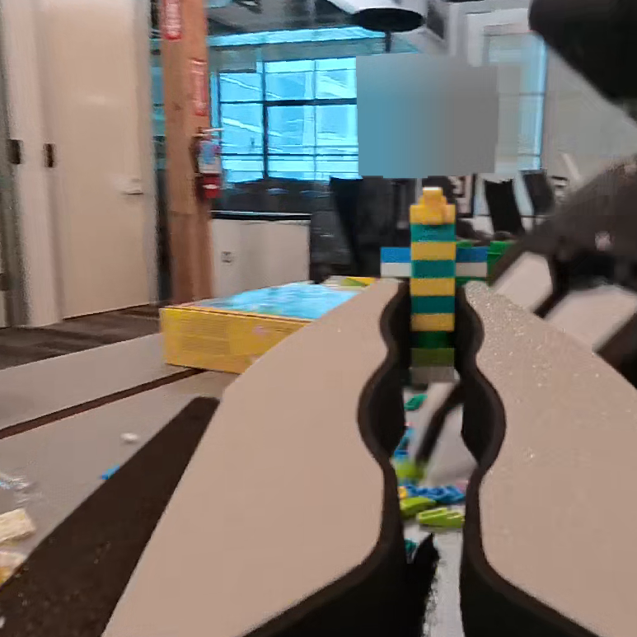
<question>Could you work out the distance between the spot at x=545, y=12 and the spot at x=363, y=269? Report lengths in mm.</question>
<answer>2214 millimetres.</answer>
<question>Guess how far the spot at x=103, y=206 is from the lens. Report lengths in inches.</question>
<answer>204.8 inches.</answer>
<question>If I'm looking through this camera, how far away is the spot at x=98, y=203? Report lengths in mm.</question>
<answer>5183 millimetres.</answer>
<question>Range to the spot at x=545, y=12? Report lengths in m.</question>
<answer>0.199 metres.</answer>
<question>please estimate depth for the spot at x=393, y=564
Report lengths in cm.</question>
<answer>7.5 centimetres.</answer>
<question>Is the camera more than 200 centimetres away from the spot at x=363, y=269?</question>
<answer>Yes.</answer>
